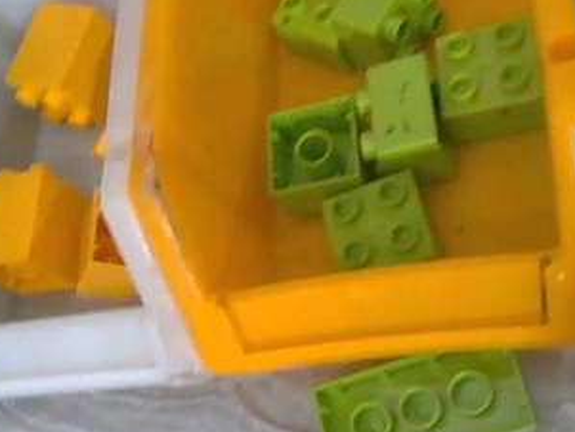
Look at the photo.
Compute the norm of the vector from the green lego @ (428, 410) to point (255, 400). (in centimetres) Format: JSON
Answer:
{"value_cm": 6.5}
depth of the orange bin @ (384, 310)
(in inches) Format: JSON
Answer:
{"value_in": 8.2}
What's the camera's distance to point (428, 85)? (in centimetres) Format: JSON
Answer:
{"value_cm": 23.7}
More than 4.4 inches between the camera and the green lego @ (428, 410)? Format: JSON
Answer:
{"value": true}
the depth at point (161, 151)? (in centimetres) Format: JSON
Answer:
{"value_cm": 21.2}
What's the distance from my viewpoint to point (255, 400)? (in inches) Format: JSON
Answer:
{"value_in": 10.1}
